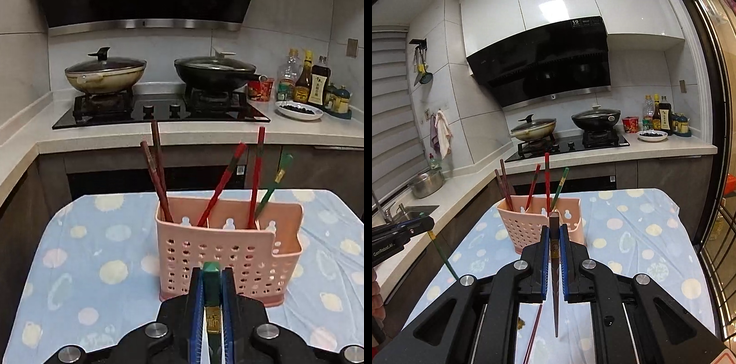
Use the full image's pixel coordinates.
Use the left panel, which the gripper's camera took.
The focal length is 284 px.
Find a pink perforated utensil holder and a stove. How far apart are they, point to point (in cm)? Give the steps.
Pink perforated utensil holder: pixel (228, 253), depth ≈ 33.1 cm
Stove: pixel (161, 110), depth ≈ 101.1 cm
Difference across the image ≈ 45.2 cm
Depth difference = 101.1 - 33.1 = 68.0 cm
Straight-line distance = √(difference across the image² + depth difference²) = √(45.2² + 68.0²) = 81.7 cm
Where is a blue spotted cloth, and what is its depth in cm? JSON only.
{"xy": [101, 271], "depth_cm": 42.3}
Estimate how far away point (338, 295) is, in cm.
41.7
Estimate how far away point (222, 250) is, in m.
0.328
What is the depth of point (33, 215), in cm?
72.4
